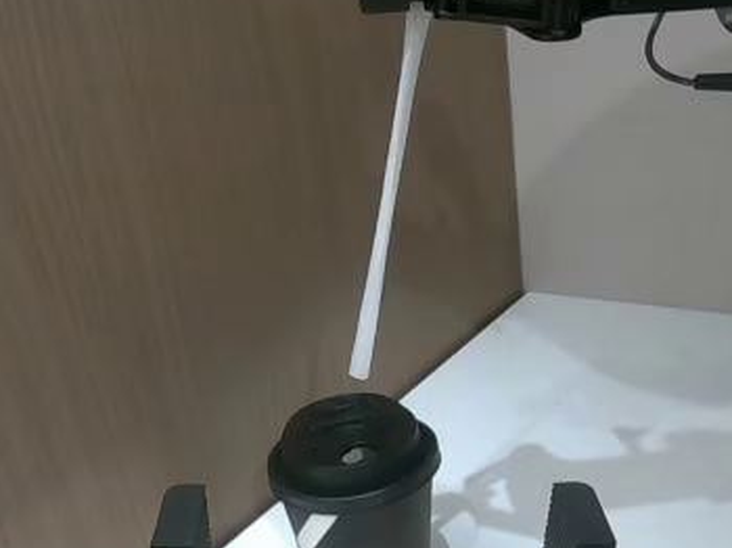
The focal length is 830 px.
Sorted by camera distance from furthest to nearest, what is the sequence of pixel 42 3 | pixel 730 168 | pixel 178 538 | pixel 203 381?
pixel 730 168 → pixel 203 381 → pixel 42 3 → pixel 178 538

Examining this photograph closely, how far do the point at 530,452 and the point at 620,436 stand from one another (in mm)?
68

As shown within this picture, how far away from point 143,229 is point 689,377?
0.45 meters

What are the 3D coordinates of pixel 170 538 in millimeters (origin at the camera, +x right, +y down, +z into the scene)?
(-40, 55, 165)

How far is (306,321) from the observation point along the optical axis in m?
0.58

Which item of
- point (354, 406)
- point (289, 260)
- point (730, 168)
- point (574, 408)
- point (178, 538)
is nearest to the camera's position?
point (178, 538)

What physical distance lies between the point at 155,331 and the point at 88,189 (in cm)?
9.1

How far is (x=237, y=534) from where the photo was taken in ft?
1.77

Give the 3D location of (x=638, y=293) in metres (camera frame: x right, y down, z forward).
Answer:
(0.267, 0.021, 0.813)

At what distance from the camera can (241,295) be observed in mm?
525

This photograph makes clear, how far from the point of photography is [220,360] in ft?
1.68

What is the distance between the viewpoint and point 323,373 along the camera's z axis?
60.4 centimetres

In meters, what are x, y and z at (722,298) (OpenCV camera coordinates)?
(0.331, 0.023, 0.769)

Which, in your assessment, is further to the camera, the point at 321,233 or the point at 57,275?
the point at 321,233

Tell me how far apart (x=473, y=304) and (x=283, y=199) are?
0.30 m

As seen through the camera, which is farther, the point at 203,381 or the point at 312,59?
the point at 312,59

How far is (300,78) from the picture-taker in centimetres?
55.3

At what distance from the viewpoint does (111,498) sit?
451 millimetres

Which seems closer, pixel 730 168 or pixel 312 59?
pixel 312 59

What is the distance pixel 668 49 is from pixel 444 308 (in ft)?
0.95

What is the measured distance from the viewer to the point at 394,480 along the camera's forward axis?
1.301 feet

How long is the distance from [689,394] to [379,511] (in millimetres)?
347

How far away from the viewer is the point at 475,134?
76.0 cm
